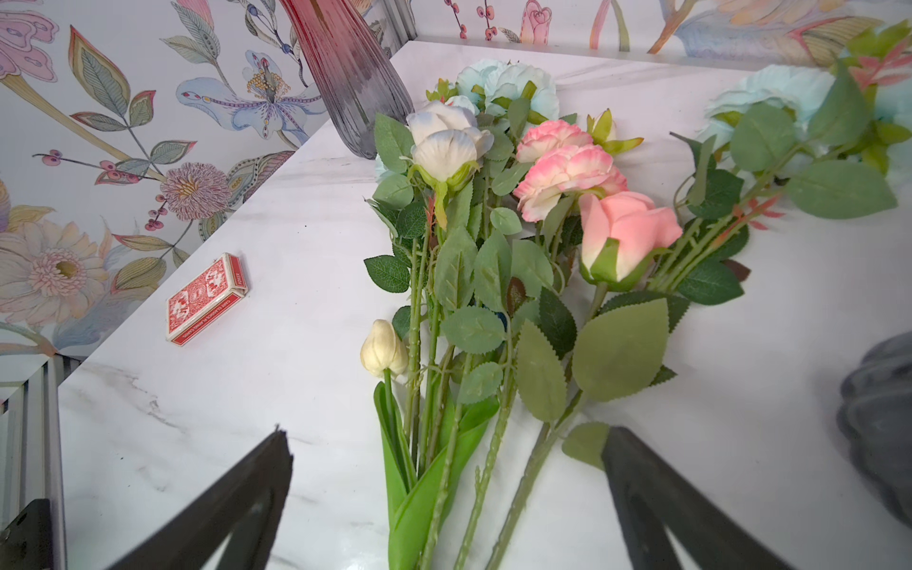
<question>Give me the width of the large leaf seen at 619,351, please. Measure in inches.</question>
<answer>2.1 in</answer>
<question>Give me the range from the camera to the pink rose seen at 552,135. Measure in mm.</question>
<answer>250 mm</answer>
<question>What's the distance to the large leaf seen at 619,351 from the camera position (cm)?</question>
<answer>19.2 cm</answer>
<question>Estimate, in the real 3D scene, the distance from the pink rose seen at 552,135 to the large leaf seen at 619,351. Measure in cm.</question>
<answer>15.7 cm</answer>
